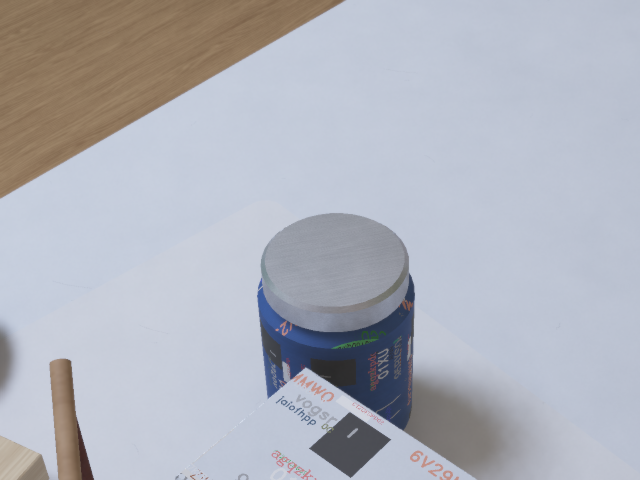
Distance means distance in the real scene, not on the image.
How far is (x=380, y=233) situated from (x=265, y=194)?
198mm

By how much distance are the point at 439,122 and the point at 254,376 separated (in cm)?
24.6

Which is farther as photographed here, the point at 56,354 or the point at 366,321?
the point at 56,354

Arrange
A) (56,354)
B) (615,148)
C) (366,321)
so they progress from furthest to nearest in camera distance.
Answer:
(615,148) → (56,354) → (366,321)

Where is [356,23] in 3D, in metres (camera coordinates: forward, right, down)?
(0.829, 0.027, -0.162)

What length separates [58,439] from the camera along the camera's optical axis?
0.284 m

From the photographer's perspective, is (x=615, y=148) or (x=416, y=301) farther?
(x=615, y=148)

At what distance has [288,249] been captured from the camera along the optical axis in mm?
486

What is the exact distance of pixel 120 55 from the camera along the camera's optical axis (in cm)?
197.4

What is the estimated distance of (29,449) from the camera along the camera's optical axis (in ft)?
1.680

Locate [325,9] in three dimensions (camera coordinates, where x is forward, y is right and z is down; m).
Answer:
(2.071, 0.010, -0.430)

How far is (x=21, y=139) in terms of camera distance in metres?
1.791

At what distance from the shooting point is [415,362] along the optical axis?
1.870 feet

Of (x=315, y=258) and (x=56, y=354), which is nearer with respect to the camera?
(x=315, y=258)

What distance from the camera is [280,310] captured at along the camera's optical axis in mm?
471

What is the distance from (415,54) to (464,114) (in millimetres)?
81

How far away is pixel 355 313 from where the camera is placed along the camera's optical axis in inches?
18.08

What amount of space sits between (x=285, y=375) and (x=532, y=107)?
328mm

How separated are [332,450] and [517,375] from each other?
0.158 metres

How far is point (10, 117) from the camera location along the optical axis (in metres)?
1.840

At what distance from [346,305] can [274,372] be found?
0.201 ft

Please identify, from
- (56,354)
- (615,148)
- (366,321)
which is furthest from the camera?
(615,148)

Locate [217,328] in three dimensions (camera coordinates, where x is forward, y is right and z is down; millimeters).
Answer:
(594, -55, 47)
